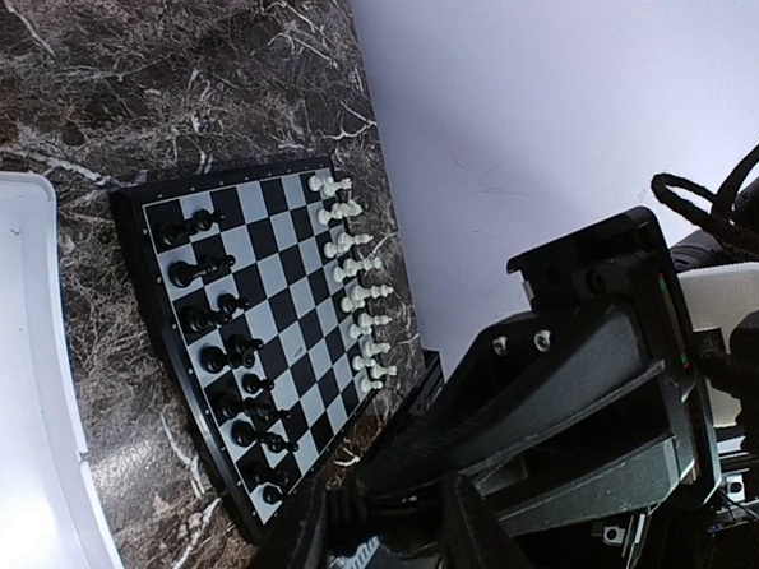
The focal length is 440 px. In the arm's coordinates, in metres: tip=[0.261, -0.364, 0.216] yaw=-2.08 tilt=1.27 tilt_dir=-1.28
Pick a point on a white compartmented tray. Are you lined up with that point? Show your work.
White compartmented tray: at (42, 518)
Going straight down, the gripper lands at: (386, 496)
Offset right in the image ≈ 0.004 m
Offset up in the image ≈ -0.052 m
Image right, in the arm's axes = (cos(yaw), sin(yaw)) = (cos(-2.08), sin(-2.08)) = (-0.487, -0.873)
Image up, in the arm's axes = (-sin(yaw), cos(yaw)) = (0.873, -0.487)
Move = offset right × image right + offset up × image up = 0.004 × (-0.487, -0.873) + (-0.052) × (0.873, -0.487) = (-0.047, 0.022) m
Target = tip + move = (0.261, -0.364) + (-0.047, 0.022) = (0.214, -0.342) m
Distance to move = √((-0.047)² + 0.022²) = 0.052 m
Lined up (within 0.02 m)? 0.052 ≥ 0.02, so no
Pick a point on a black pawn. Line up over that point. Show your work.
Black pawn: at (251, 383)
Going straight down, the gripper lands at: (386, 496)
Offset right in the image ≈ 0.158 m (measured parallel to the ground, though from here the point appears left of the landing spot)
Offset up in the image ≈ 0.041 m
Image right, in the arm's axes = (cos(yaw), sin(yaw)) = (cos(-2.08), sin(-2.08)) = (-0.487, -0.873)
Image up, in the arm's axes = (-sin(yaw), cos(yaw)) = (0.873, -0.487)
Move = offset right × image right + offset up × image up = 0.158 × (-0.487, -0.873) + 0.041 × (0.873, -0.487) = (-0.041, -0.158) m
Target = tip + move = (0.261, -0.364) + (-0.041, -0.158) = (0.220, -0.522) m
Distance to move = √((-0.041)² + (-0.158)²) = 0.163 m
Lined up before the move (within 0.02 m)? 0.163 ≥ 0.02, so no
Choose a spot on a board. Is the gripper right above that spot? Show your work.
Board: at (268, 227)
Going straight down, the gripper lands at: (386, 496)
Offset right in the image ≈ 0.168 m (measured parallel to the ground, though from here the point appears left of the landing spot)
Offset up in the image ≈ 0.173 m
Image right, in the arm's axes = (cos(yaw), sin(yaw)) = (cos(-2.08), sin(-2.08)) = (-0.487, -0.873)
Image up, in the arm's axes = (-sin(yaw), cos(yaw)) = (0.873, -0.487)
Move = offset right × image right + offset up × image up = 0.168 × (-0.487, -0.873) + 0.173 × (0.873, -0.487) = (0.069, -0.231) m
Target = tip + move = (0.261, -0.364) + (0.069, -0.231) = (0.330, -0.595) m
Distance to move = √(0.069² + (-0.231)²) = 0.241 m
Lined up (within 0.02 m)? 0.241 ≥ 0.02, so no
